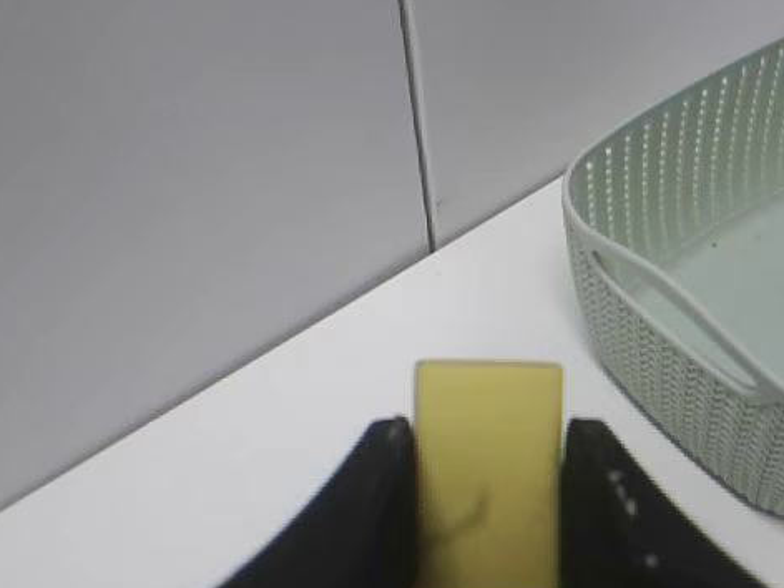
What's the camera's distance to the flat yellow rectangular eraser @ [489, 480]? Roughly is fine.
11 cm
